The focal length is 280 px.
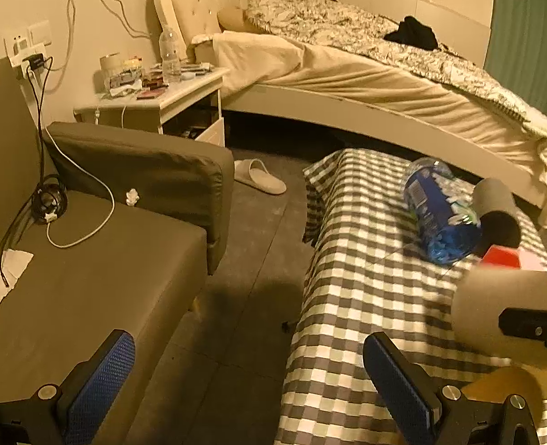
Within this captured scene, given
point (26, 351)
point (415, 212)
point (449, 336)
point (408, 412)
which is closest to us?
point (408, 412)

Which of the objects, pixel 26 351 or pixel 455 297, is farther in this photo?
pixel 26 351

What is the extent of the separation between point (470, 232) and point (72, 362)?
562 mm

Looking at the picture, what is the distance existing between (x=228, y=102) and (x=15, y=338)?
3.823 feet

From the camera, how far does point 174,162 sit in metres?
0.522

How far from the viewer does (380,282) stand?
237 millimetres

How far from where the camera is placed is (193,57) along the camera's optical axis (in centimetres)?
111.4

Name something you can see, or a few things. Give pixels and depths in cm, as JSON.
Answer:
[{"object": "nightstand", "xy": [168, 97], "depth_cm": 70.2}, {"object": "grey sofa", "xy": [77, 261], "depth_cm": 45.8}, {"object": "bed", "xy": [372, 75], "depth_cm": 95.8}]

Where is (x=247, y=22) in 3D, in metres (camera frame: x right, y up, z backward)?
(-0.103, 1.042, -1.173)

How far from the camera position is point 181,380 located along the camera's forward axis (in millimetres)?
593

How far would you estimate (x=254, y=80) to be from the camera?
1.077m

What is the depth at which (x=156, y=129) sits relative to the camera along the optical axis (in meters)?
0.739

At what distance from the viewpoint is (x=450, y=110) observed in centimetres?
92.8

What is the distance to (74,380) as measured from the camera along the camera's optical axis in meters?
0.059

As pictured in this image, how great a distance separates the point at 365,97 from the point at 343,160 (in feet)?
2.636

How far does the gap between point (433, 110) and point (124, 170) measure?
112.9 cm

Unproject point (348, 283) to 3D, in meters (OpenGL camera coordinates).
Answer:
(0.065, -0.051, -0.230)

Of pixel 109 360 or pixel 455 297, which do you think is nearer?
pixel 109 360
